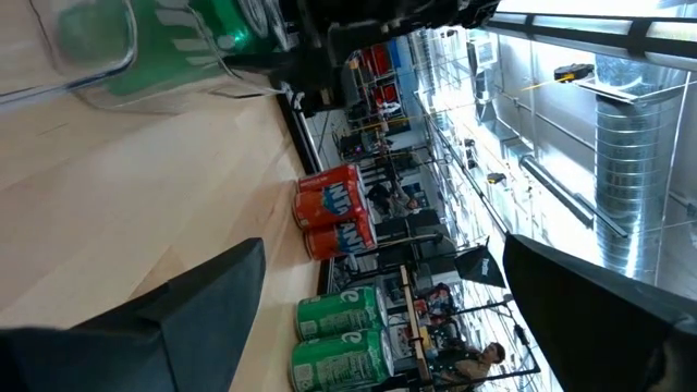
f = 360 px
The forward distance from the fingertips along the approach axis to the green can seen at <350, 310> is 0.316 meters.
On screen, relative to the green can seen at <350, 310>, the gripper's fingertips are higher.
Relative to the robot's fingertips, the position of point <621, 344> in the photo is lower.
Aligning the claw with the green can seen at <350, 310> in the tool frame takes 0.004 meters left and 0.268 meters down.
